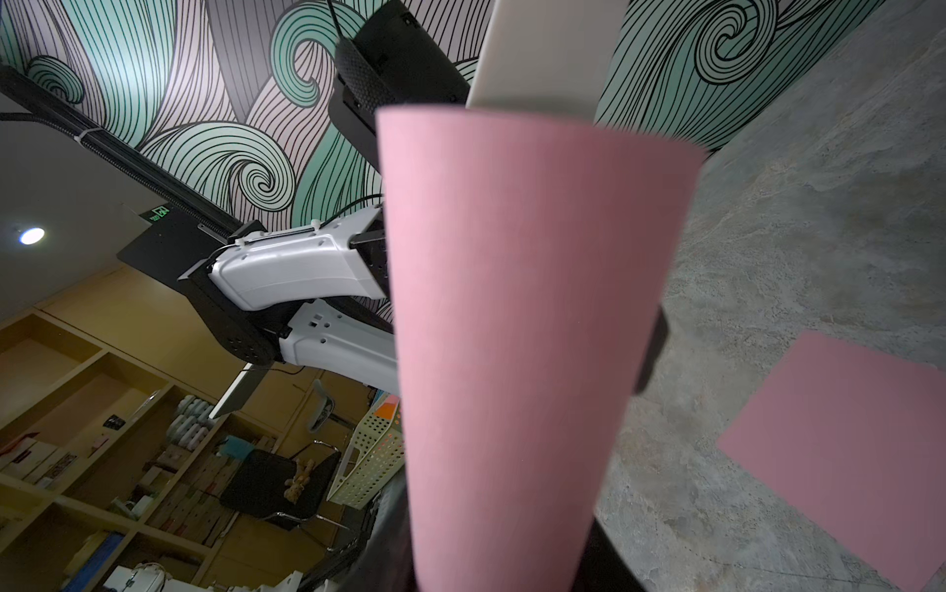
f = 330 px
* **end effector to the paper @ 839,432 axial (cm):** 10.3
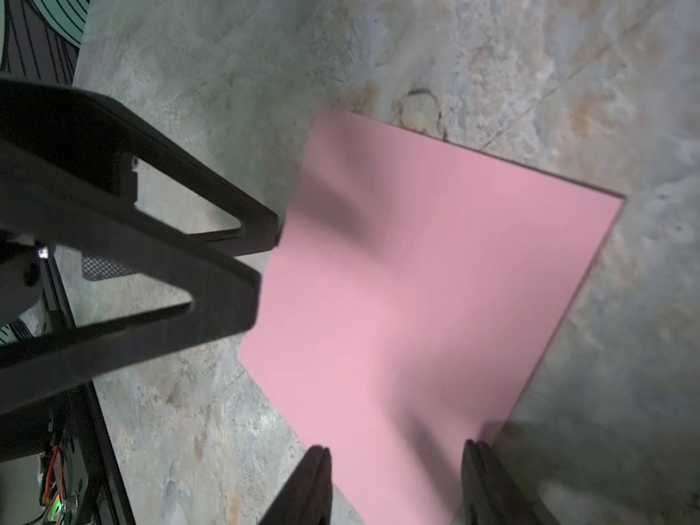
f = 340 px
* **end effector to the pink paper @ 434,253 axial (cm):** 3.5
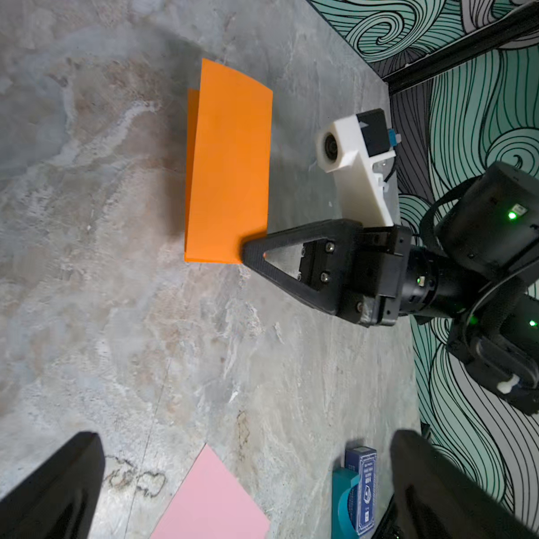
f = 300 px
* **end effector to the blue box @ 360,457 axial (cm):** 18.5
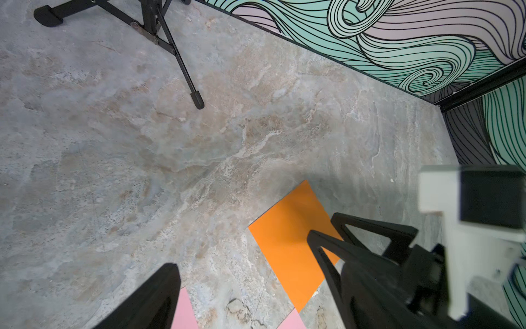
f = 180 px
* **end effector to the orange paper @ 280,230 axial (cm):** 12.9
